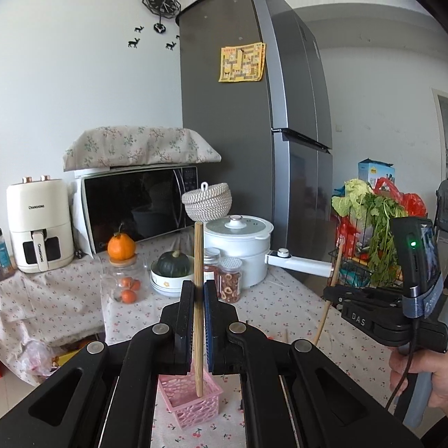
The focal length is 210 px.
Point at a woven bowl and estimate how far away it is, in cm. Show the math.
Location: (207, 205)
Endpoints: (185, 209), (231, 193)
Apparent span = sqrt((231 - 185)^2 + (209 - 193)^2) = 49 px
Physical span: about 16.4 cm
Distance from the camera = focal length * physical span / apparent span = 210 * 16.4 / 49 = 70.3 cm
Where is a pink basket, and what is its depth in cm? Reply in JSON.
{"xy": [202, 407], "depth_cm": 22.4}
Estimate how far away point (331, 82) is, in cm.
220.5
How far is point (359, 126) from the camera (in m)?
2.15
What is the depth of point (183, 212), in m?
0.84
